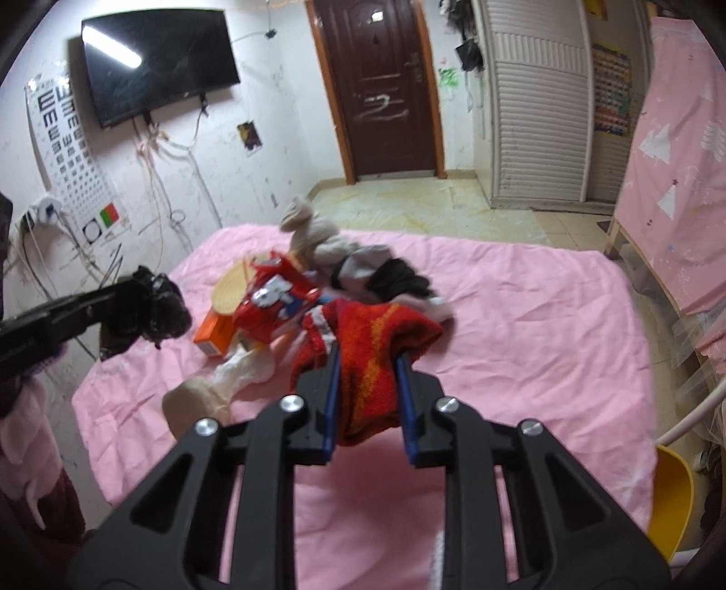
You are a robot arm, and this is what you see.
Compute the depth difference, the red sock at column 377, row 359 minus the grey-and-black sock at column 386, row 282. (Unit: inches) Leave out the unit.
-4.0
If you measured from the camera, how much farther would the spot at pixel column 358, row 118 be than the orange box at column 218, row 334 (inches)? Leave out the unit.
74.4
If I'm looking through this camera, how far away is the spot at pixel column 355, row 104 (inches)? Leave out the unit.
79.7
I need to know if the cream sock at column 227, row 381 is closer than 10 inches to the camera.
Yes
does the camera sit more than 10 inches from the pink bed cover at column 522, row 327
No
